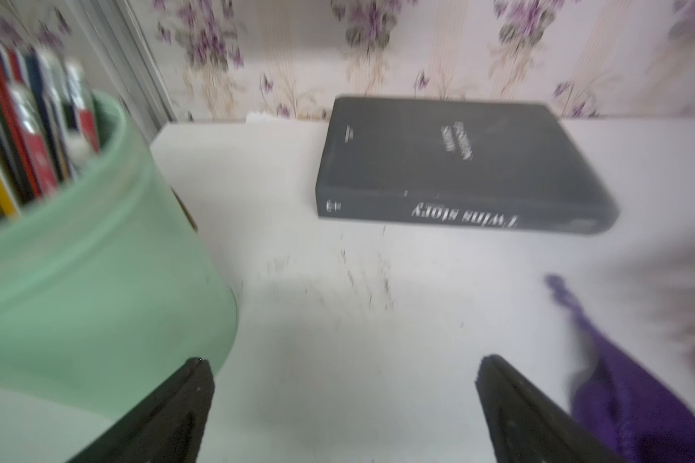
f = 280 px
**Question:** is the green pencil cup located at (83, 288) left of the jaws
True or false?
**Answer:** True

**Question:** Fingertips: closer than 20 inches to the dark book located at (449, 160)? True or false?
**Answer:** True

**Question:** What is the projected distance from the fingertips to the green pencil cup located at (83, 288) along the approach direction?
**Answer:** The fingertips would come level with the green pencil cup located at (83, 288) after a forward move of 0.9 inches.

